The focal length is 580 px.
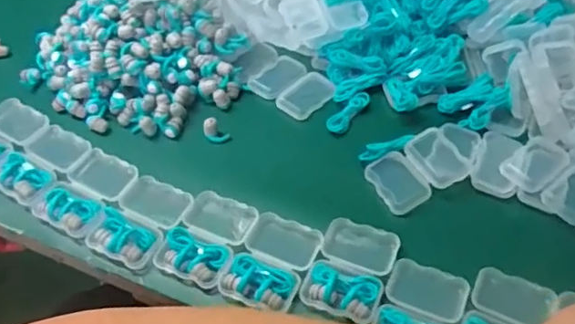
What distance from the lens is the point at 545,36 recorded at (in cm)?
49.9

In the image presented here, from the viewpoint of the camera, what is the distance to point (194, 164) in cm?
54.6

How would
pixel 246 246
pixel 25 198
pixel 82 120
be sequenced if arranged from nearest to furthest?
1. pixel 246 246
2. pixel 25 198
3. pixel 82 120

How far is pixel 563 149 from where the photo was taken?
0.477 m

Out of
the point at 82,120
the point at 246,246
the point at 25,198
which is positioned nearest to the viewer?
the point at 246,246

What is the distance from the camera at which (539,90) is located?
0.466m

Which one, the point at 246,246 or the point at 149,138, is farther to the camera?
the point at 149,138

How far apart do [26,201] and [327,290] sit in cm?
26.4

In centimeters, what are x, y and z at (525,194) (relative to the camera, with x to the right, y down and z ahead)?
(19.4, 2.7, 46.2)

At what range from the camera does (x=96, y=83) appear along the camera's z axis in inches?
21.55

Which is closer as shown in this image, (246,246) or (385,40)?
(246,246)

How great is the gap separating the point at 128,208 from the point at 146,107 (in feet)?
0.337

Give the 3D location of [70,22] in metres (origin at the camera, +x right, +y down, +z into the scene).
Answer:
(-0.220, -0.142, 0.606)

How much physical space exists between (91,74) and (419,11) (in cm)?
31.9

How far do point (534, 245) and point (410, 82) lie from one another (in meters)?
0.185

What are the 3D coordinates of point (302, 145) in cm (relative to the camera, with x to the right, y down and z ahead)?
(1.5, -1.5, 55.3)

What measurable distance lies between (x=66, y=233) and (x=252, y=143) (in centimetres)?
18.3

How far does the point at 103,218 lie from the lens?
18.30 inches

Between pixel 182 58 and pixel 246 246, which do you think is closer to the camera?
pixel 246 246

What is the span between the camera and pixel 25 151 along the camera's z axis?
0.532 m

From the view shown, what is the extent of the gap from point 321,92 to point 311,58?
5.1 cm

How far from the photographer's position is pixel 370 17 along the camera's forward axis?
0.555 m

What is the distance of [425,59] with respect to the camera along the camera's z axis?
546 mm
